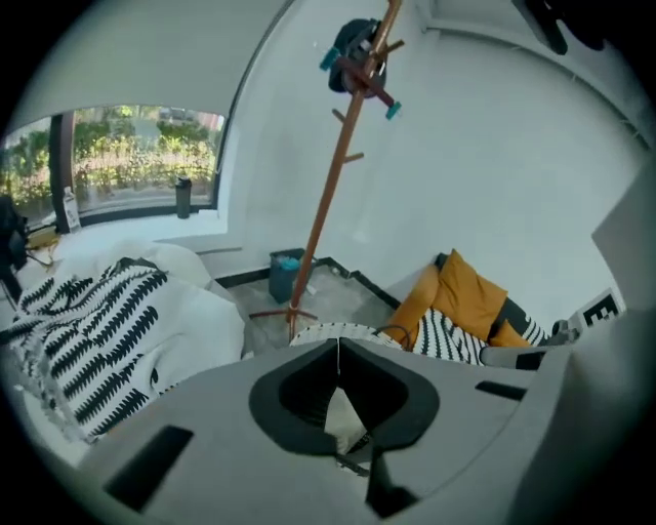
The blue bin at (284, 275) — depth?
81.1cm
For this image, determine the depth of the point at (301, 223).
100.4cm
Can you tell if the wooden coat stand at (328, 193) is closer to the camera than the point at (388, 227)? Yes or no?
yes
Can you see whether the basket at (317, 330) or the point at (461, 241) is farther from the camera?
the point at (461, 241)
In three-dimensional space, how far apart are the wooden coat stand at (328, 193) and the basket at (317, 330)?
39.9cm
